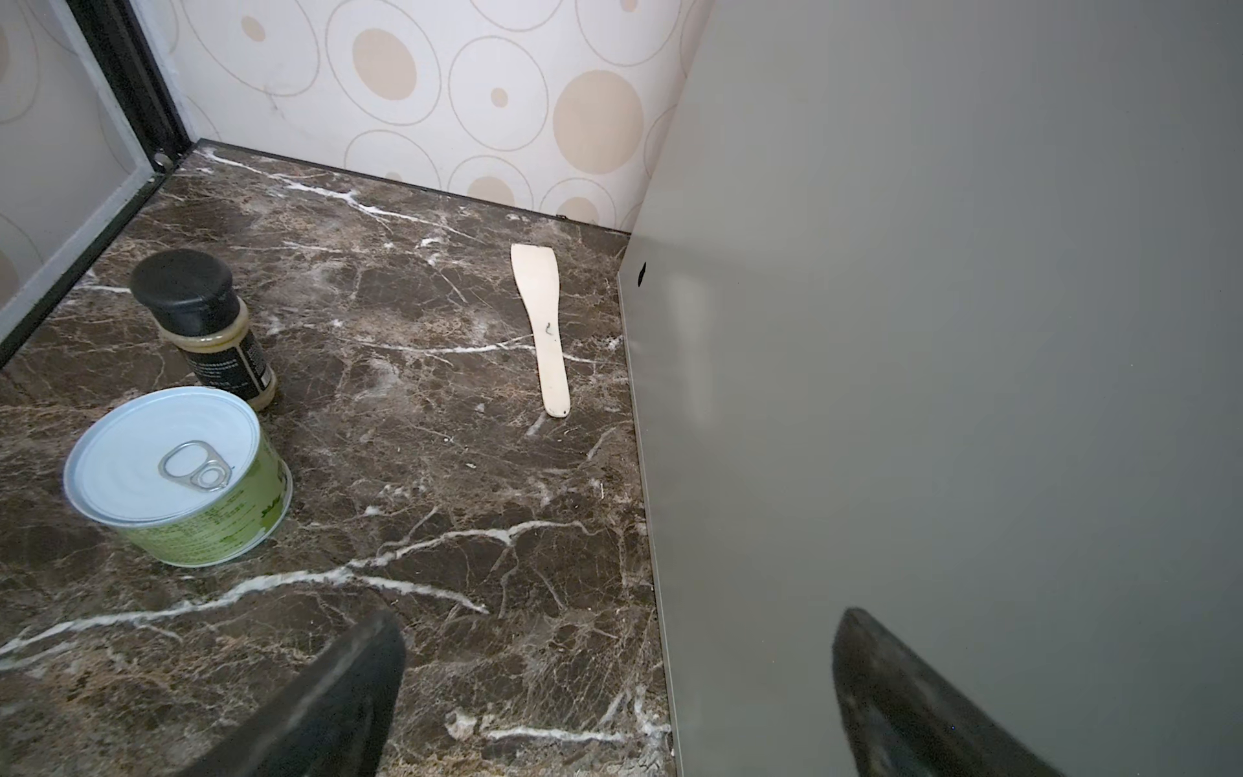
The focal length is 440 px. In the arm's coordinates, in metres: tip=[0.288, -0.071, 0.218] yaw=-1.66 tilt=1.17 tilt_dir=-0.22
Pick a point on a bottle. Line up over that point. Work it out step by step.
Bottle: at (179, 281)
Where the gripper would land: (506, 723)
Error right in the picture ≈ -0.207 m
Error up in the picture ≈ 0.168 m
Picture right, in the arm's axes = (cos(yaw), sin(yaw)) = (cos(-1.66), sin(-1.66)) = (-0.089, -0.996)
Picture up, in the arm's axes = (-sin(yaw), cos(yaw)) = (0.996, -0.089)
Move = error right × picture right + error up × picture up = -0.207 × (-0.089, -0.996) + 0.168 × (0.996, -0.089) = (0.186, 0.191) m
Target = tip + move = (0.288, -0.071) + (0.186, 0.191) = (0.474, 0.120) m
Distance to move = √(0.186² + 0.191²) = 0.267 m
Lined up before moving (within 0.02 m)? 0.267 ≥ 0.02, so no
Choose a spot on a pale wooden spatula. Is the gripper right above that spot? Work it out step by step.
Pale wooden spatula: at (533, 260)
Where the gripper would land: (506, 723)
Error right in the picture ≈ -0.029 m, ignoring height (the point only appears right of the landing spot because of the viewpoint)
Error up in the picture ≈ 0.386 m
Picture right, in the arm's axes = (cos(yaw), sin(yaw)) = (cos(-1.66), sin(-1.66)) = (-0.089, -0.996)
Picture up, in the arm's axes = (-sin(yaw), cos(yaw)) = (0.996, -0.089)
Move = error right × picture right + error up × picture up = -0.029 × (-0.089, -0.996) + 0.386 × (0.996, -0.089) = (0.387, -0.005) m
Target = tip + move = (0.288, -0.071) + (0.387, -0.005) = (0.675, -0.076) m
Distance to move = √(0.387² + (-0.005)²) = 0.387 m
Lined up (within 0.02 m)? 0.387 ≥ 0.02, so no
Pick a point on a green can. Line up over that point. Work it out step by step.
Green can: at (175, 471)
Where the gripper would land: (506, 723)
Error right in the picture ≈ -0.186 m
Error up in the picture ≈ 0.092 m
Picture right, in the arm's axes = (cos(yaw), sin(yaw)) = (cos(-1.66), sin(-1.66)) = (-0.089, -0.996)
Picture up, in the arm's axes = (-sin(yaw), cos(yaw)) = (0.996, -0.089)
Move = error right × picture right + error up × picture up = -0.186 × (-0.089, -0.996) + 0.092 × (0.996, -0.089) = (0.108, 0.177) m
Target = tip + move = (0.288, -0.071) + (0.108, 0.177) = (0.396, 0.106) m
Distance to move = √(0.108² + 0.177²) = 0.207 m
Lined up before moving (within 0.02 m)? 0.207 ≥ 0.02, so no
